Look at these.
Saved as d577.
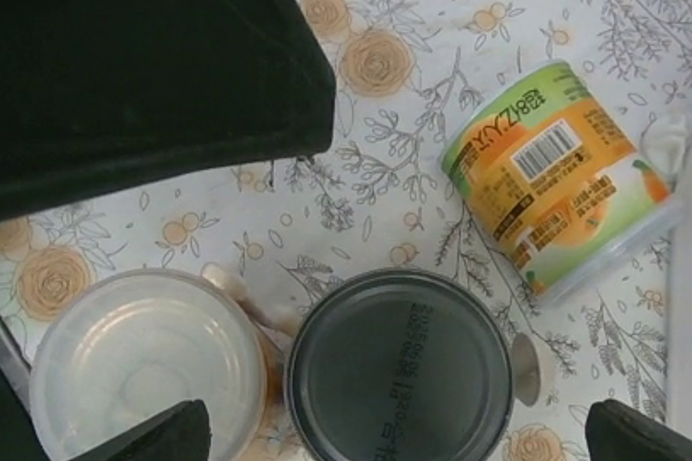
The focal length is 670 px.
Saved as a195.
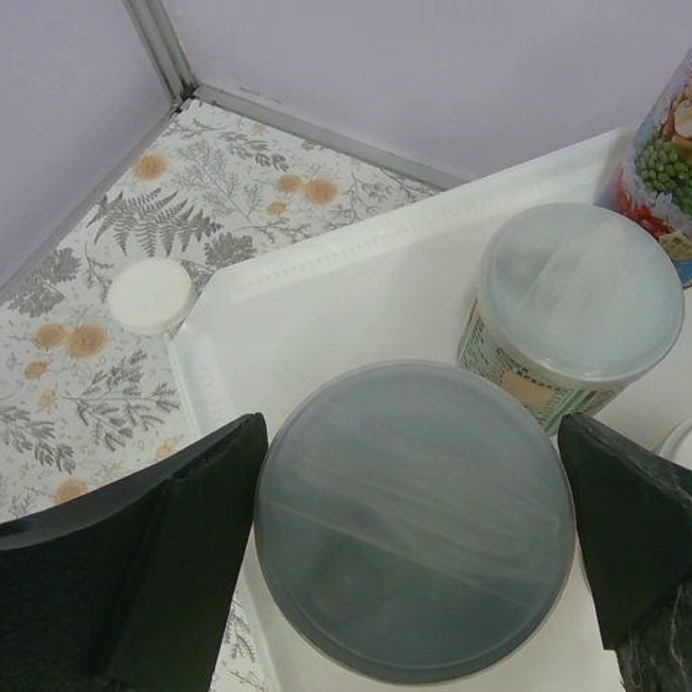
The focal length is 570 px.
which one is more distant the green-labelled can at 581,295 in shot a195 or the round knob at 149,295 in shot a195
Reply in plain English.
The round knob is more distant.
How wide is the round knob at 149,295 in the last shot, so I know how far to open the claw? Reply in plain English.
I'd say 3.6 cm.
